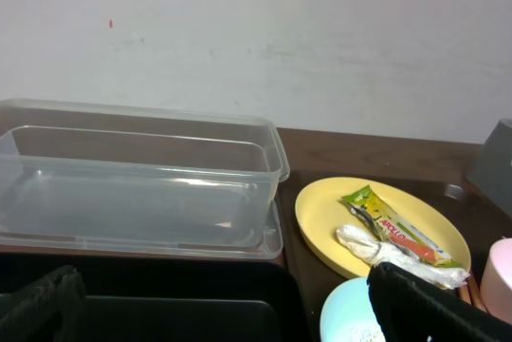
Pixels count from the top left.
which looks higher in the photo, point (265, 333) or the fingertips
the fingertips
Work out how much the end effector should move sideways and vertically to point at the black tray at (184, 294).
left by 3.4 cm; down by 14.2 cm
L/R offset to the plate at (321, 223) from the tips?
right by 11.6 cm
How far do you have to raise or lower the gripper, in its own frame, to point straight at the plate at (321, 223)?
down by 14.3 cm
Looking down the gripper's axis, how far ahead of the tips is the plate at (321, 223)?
around 23.0 cm
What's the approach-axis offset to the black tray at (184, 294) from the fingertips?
around 12.4 cm
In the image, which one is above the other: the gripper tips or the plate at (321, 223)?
the plate at (321, 223)
